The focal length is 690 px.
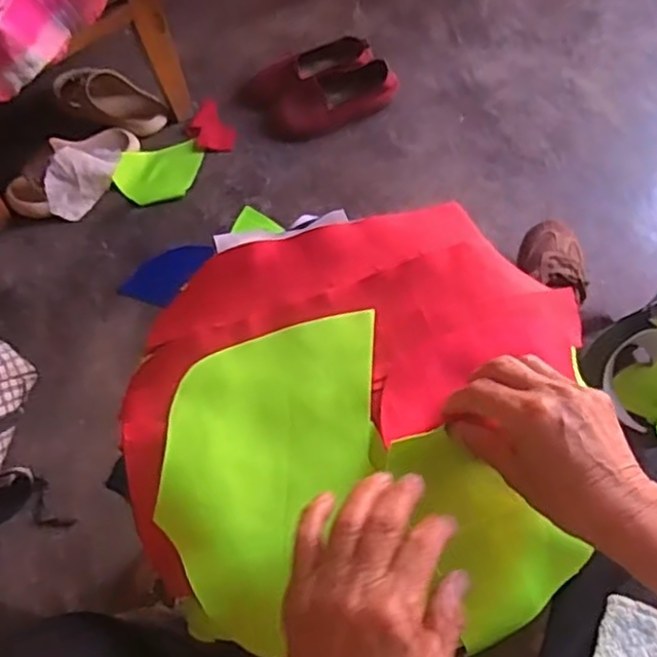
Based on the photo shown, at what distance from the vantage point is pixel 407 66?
124.6 centimetres

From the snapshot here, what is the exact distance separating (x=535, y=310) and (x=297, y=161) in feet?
2.377

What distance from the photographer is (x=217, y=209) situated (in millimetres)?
1118

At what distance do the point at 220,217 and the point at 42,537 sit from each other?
0.538m

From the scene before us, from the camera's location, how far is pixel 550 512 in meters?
0.397

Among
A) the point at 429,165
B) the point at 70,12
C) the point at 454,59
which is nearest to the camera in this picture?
the point at 70,12

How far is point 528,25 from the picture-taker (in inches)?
51.17

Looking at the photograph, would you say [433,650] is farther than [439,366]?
No

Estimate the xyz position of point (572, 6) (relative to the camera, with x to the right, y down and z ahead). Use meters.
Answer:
(0.474, -0.626, 1.338)

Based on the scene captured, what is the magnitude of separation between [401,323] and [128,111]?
0.877 meters

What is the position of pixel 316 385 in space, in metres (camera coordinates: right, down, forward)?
(-0.008, 0.039, 0.474)

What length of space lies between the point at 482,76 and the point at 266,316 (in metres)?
0.909

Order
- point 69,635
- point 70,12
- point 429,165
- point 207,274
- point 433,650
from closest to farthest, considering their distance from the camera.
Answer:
point 433,650 < point 69,635 < point 207,274 < point 70,12 < point 429,165

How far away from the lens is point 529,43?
4.176 feet

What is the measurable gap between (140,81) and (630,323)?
3.123 ft

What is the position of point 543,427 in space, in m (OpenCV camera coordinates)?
(0.121, 0.056, 0.387)

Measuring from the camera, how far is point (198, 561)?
43.6cm

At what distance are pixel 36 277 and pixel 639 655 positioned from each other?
94.0 centimetres

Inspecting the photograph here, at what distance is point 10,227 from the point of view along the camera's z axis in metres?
1.114

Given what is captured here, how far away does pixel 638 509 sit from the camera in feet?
1.228

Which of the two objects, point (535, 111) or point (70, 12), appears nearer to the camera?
point (70, 12)

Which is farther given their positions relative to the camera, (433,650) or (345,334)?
(345,334)

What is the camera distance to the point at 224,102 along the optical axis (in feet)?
4.235
